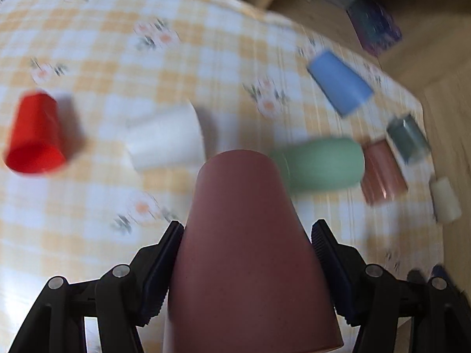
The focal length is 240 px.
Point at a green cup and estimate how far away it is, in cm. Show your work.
Pixel: (321, 164)
Edge pixels: (314, 139), (321, 191)
Apparent span = √((321 - 314)² + (191 - 139)²) = 52 px
Real span ≈ 5.9 cm
Distance = focal length × real span / apparent span = 240 × 5.9 / 52 = 27.2 cm
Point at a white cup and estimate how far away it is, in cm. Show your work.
Pixel: (166, 138)
Edge pixels: (155, 113), (172, 166)
Apparent span = √((172 - 155)² + (166 - 113)²) = 56 px
Real span ≈ 5.0 cm
Distance = focal length × real span / apparent span = 240 × 5.0 / 56 = 21.4 cm
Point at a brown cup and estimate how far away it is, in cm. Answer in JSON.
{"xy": [382, 182], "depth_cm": 30.8}
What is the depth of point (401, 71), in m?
0.516
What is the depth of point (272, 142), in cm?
30.7
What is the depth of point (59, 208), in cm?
18.2
